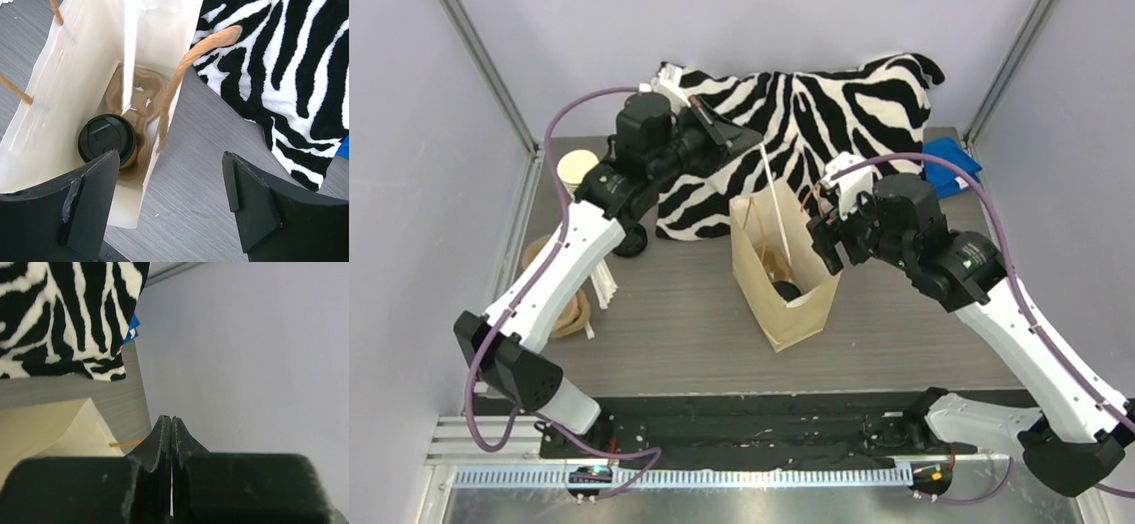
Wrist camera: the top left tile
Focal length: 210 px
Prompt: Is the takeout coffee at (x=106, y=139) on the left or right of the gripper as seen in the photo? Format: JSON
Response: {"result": "left"}

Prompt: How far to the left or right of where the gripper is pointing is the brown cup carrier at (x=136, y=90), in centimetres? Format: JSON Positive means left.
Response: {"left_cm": 7.4}

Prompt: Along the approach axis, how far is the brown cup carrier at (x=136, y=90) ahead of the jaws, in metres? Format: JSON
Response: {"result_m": 0.245}

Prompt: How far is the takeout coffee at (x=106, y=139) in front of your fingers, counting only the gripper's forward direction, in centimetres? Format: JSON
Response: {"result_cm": 11.2}

